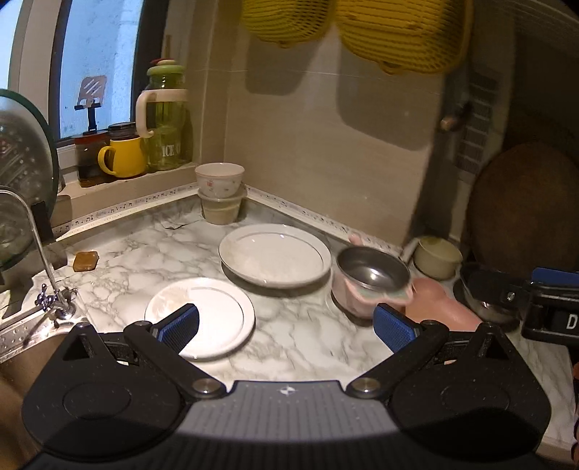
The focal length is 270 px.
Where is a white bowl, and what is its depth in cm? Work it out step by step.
Location: (220, 180)
Edges: (197, 180), (241, 180)
Size in pixels = 241 - 197 = 44 px
True size ≈ 9.6 cm
Distance from the camera = focal length · true size / size in pixels = 270 · 9.6 / 44 = 58.9 cm
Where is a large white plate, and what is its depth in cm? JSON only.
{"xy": [226, 310], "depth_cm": 38.2}
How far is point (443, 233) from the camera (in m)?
0.634
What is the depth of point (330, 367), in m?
0.325
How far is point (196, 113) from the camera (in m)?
0.577
